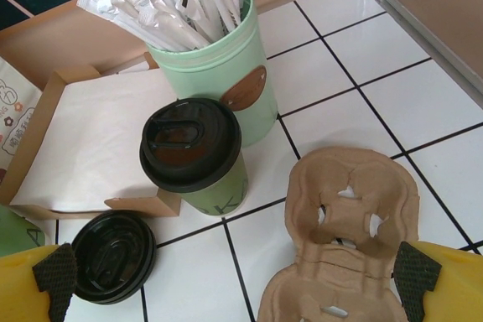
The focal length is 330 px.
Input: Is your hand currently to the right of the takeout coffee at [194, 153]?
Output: yes
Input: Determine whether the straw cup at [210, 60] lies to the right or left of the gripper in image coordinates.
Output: left
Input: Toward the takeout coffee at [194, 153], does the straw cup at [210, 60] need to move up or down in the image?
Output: down
